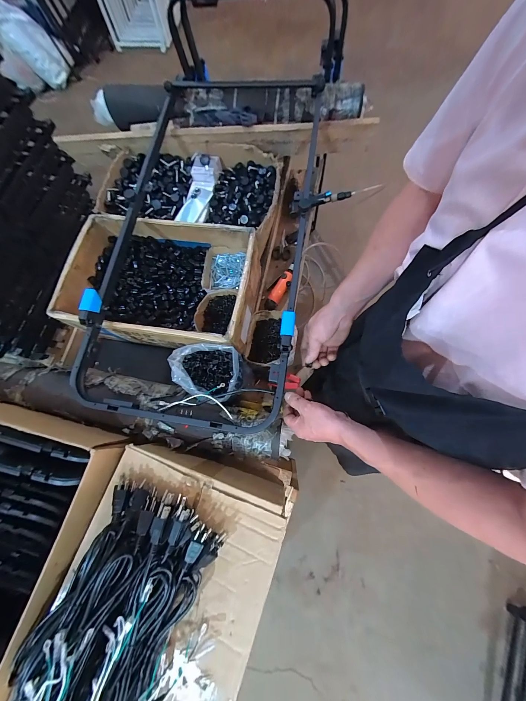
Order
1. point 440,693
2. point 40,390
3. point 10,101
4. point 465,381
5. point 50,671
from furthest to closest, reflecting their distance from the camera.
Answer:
point 10,101 > point 440,693 > point 40,390 > point 50,671 > point 465,381

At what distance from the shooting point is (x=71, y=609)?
1.290 ft

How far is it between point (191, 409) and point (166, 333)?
8.10 inches

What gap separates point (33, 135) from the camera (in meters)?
1.35

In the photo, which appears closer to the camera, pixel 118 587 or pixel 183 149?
pixel 118 587

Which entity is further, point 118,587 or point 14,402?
point 14,402

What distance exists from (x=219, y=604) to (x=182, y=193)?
1.11 metres

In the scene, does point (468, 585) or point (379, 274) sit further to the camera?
point (468, 585)

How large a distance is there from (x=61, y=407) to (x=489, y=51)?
0.88 metres

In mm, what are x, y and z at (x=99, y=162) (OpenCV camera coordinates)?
(-650, -745, 1016)

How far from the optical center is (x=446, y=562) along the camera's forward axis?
115.5 cm

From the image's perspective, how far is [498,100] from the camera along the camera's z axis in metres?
0.21

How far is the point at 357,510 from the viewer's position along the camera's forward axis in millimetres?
1254

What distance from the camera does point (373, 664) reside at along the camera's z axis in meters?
1.08

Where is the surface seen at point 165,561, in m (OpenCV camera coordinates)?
(-0.159, 0.345, 0.419)

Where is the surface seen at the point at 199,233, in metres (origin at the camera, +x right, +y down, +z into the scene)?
(-0.190, -0.352, 0.773)

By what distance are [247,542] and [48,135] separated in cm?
201.2

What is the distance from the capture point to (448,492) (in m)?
0.34

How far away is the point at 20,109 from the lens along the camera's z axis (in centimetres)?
121.7

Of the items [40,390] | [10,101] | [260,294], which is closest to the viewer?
[40,390]

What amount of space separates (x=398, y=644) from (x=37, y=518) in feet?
4.95

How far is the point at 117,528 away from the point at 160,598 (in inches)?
5.08

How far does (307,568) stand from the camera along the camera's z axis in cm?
120.8
